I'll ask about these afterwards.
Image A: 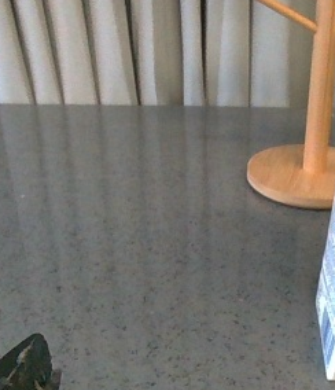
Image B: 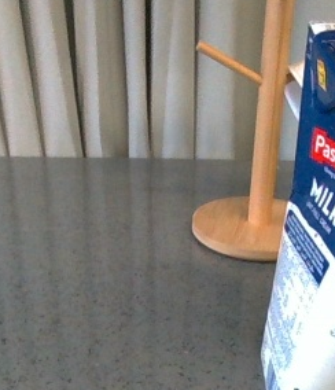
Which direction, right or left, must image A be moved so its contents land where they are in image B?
left
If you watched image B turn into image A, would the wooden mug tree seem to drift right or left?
right
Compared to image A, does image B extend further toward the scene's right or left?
right
